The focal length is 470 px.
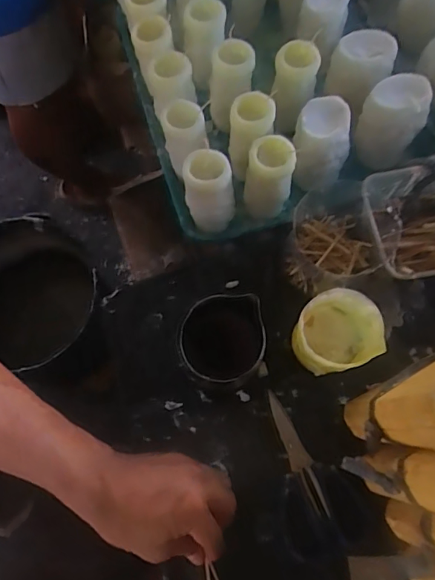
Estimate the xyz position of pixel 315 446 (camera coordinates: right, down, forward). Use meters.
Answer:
(0.101, 0.163, 0.495)

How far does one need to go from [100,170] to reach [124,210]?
271 millimetres

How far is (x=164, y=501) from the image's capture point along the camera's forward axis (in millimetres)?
372

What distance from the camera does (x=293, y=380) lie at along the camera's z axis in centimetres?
51.8

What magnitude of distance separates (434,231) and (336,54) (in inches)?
10.18

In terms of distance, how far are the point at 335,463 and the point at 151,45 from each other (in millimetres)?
536

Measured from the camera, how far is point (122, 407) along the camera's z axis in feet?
1.651

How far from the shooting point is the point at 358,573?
1.512ft

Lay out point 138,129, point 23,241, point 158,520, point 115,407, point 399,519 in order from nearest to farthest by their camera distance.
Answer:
point 158,520 < point 399,519 < point 115,407 < point 23,241 < point 138,129

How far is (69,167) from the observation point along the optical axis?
1.487 m

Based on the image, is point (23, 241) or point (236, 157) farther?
point (23, 241)

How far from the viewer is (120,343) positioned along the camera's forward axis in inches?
20.66

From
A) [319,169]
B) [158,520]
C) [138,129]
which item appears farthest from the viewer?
[138,129]

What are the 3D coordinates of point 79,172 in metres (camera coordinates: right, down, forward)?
(-0.434, -0.368, 1.475)

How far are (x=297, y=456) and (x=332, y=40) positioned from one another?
518 mm

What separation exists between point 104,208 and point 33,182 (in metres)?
0.264

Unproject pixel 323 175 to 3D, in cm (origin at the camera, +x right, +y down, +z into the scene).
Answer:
(13.2, -14.2, 59.7)

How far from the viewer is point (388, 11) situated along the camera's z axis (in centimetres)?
71.8

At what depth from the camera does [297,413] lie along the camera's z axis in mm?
508

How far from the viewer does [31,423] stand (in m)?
0.356

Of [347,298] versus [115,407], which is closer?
[347,298]

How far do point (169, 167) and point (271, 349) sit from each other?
0.283 meters
